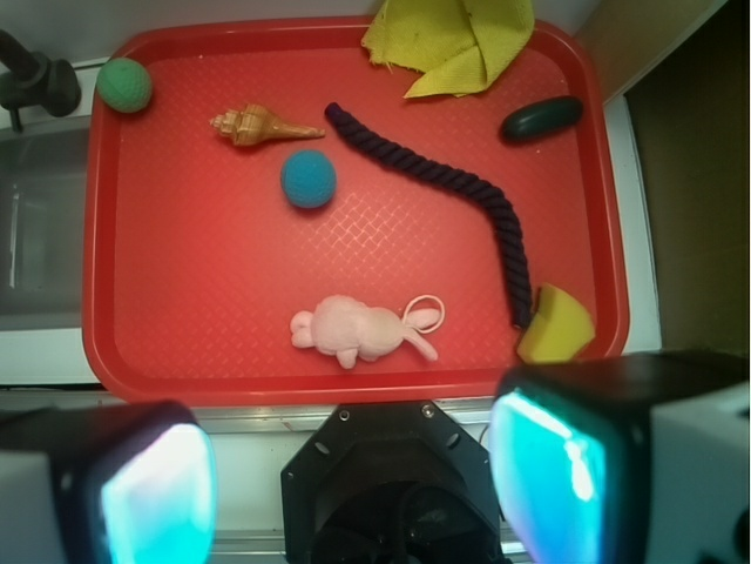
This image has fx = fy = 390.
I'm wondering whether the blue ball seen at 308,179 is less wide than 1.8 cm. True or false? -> False
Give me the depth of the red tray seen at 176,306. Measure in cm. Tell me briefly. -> Approximately 29.1 cm.
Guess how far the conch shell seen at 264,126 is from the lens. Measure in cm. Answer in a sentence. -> That's 28.5 cm.
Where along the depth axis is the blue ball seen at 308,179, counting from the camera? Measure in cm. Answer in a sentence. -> That's 27.6 cm.
